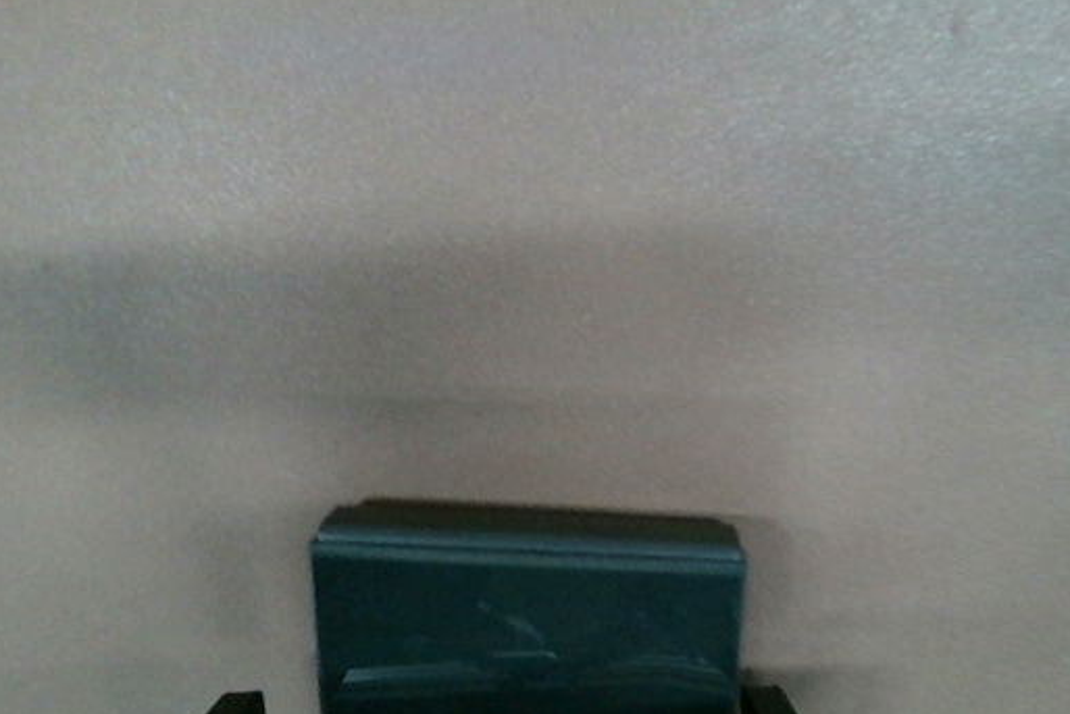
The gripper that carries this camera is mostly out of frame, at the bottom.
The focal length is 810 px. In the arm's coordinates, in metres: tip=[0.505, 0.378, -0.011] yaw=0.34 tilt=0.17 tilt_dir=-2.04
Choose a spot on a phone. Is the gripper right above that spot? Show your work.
Phone: pixel (529, 708)
Spot straight below the gripper: (505, 704)
Error right in the picture: about 0.009 m
Error up in the picture: about 0.019 m
Picture right, in the arm's axes = (cos(yaw), sin(yaw)) = (cos(0.34), sin(0.34)) = (0.943, 0.333)
Picture up, in the arm's axes = (-sin(yaw), cos(yaw)) = (-0.333, 0.943)
Move = error right * picture right + error up * picture up = 0.009 * (0.943, 0.333) + 0.019 * (-0.333, 0.943) = (0.002, 0.021) m
Goal = tip + move = (0.505, 0.378) + (0.002, 0.021) = (0.507, 0.399) m
Distance to move = sqrt(0.002^2 + 0.021^2) = 0.021 m
Lined up (within 0.02 m)? 0.021 >= 0.02, so no
